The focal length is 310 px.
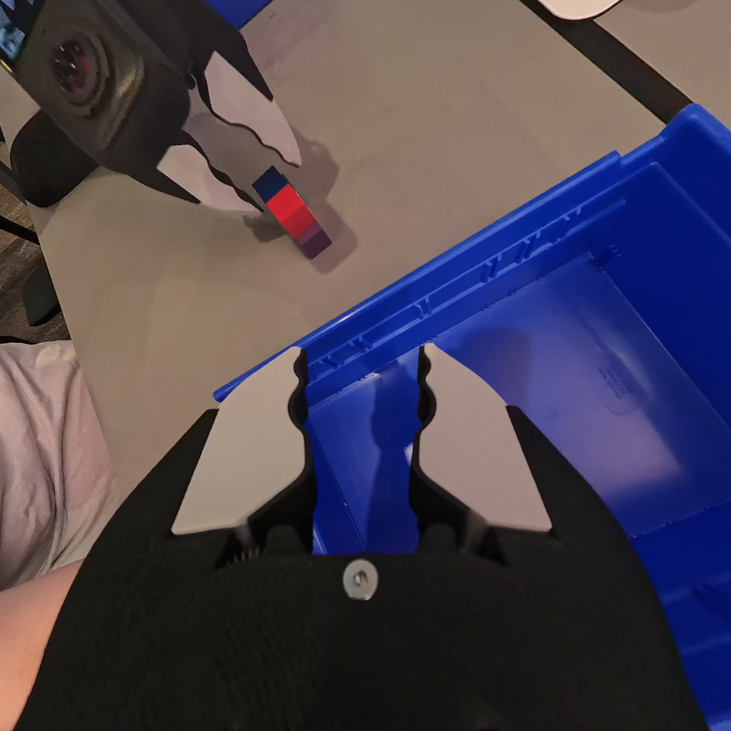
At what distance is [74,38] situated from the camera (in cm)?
9.5

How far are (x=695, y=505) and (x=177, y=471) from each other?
11.44 inches

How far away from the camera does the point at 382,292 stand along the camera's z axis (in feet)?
0.53

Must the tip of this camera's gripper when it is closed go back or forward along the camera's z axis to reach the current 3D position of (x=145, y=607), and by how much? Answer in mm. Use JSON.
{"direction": "back", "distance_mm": 95}

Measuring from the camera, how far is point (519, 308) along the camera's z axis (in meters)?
0.24

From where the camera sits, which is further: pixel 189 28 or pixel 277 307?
pixel 277 307

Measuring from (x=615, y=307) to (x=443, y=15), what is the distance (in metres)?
0.32

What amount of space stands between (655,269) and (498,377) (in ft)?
0.37

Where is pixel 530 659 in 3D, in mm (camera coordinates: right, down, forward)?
(23, 40, 42)

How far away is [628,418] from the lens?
0.21 meters

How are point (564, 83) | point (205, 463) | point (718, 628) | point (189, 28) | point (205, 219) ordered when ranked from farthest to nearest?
point (205, 219), point (564, 83), point (189, 28), point (718, 628), point (205, 463)

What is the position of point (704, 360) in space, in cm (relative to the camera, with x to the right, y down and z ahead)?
(20.9, -0.3, 18.9)

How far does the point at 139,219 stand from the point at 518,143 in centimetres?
41.0

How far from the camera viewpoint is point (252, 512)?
0.06m

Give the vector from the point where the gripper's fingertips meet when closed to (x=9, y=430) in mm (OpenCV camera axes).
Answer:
(-401, 79, 202)

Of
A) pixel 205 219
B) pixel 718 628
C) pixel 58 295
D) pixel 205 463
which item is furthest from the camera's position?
pixel 58 295

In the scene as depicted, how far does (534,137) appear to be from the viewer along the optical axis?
25.5 cm

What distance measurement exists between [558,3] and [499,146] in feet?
0.43

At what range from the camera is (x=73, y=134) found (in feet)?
0.53

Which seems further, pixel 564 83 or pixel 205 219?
pixel 205 219

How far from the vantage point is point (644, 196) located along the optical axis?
17.2 cm

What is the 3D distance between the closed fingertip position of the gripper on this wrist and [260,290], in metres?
0.20

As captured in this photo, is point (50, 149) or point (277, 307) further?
point (50, 149)

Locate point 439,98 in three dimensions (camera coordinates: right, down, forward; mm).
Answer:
(68, -246, 282)

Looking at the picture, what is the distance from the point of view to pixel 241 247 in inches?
12.55

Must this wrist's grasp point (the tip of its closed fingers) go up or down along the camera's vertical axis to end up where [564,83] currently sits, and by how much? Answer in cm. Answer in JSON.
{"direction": "up", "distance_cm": 22.8}

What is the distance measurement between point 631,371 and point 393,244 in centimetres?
20.6
